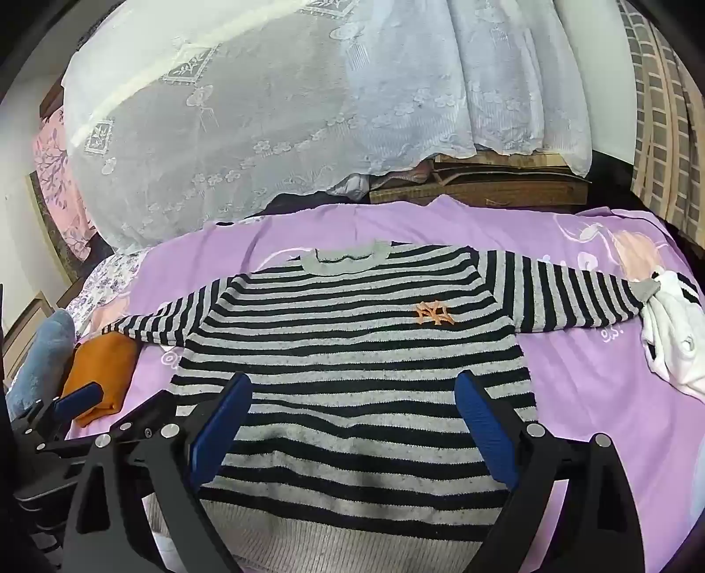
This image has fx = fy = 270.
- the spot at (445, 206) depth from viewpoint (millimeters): 495
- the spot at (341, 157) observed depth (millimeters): 642
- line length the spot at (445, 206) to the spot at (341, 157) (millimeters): 320
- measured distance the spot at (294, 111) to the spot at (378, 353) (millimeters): 648
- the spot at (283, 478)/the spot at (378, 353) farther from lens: spot at (378, 353)
